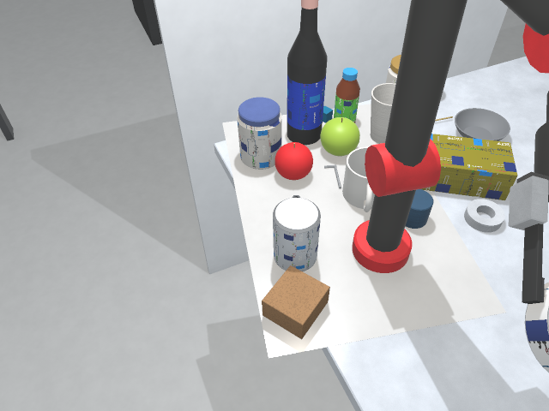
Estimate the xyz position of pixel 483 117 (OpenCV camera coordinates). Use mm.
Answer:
(461, -194, 1024)

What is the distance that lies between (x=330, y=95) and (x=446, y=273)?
88.1 cm

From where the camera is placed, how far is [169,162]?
236.9 centimetres

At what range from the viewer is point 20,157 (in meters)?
2.406

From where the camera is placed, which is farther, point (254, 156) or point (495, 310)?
point (254, 156)

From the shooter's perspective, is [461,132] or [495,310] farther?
[461,132]

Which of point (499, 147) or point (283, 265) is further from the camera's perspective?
point (499, 147)

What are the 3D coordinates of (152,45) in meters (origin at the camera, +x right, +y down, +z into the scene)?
(-0.843, -1.104, 3.201)

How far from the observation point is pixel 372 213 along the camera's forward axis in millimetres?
721

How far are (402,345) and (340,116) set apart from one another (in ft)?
1.704

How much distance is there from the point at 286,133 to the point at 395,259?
16.15 inches

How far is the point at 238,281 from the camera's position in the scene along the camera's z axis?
1.868 metres

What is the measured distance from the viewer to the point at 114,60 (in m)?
3.073

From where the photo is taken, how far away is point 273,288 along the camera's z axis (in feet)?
2.287

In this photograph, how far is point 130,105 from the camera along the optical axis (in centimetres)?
271.5

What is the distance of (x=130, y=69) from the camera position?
2989 mm

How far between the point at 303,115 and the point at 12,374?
1413 millimetres
